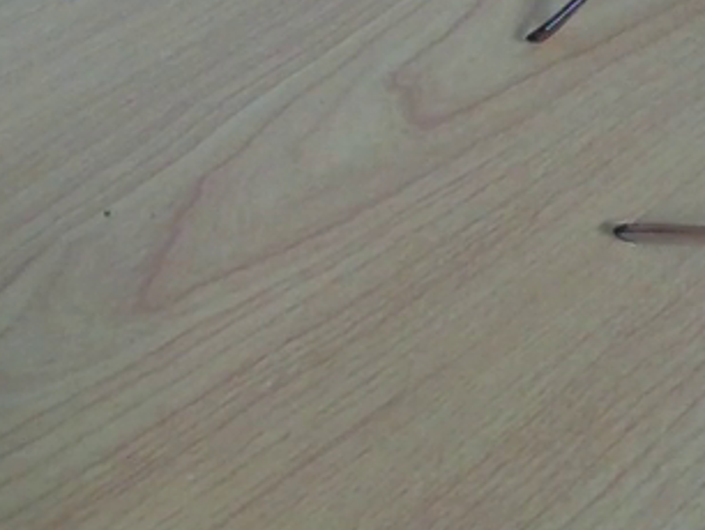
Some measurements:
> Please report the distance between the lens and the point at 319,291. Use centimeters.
25.9 cm.
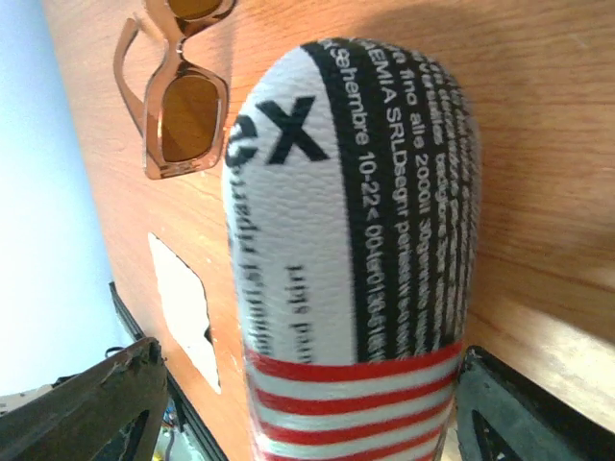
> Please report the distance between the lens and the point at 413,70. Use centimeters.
7.5 cm.
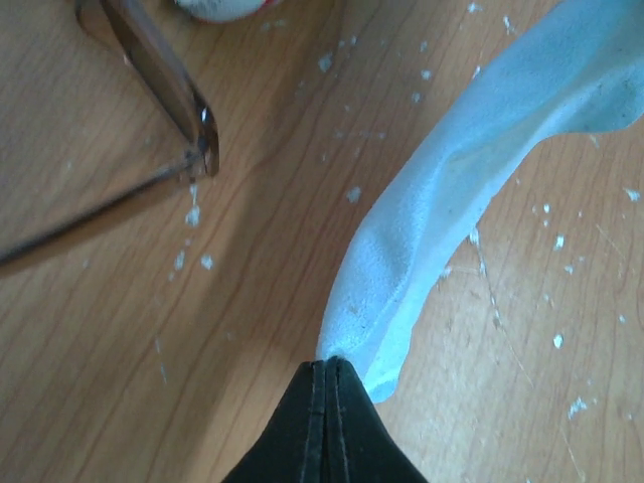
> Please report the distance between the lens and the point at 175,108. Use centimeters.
14.4 cm.
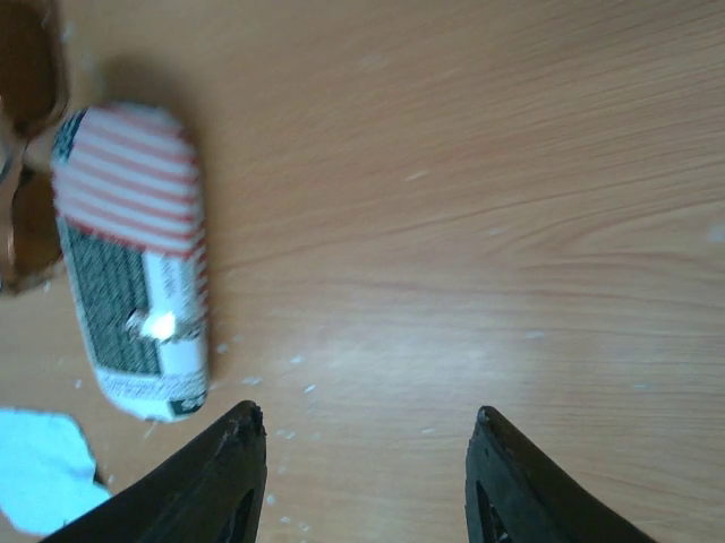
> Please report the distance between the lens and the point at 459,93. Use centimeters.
16.2 cm.
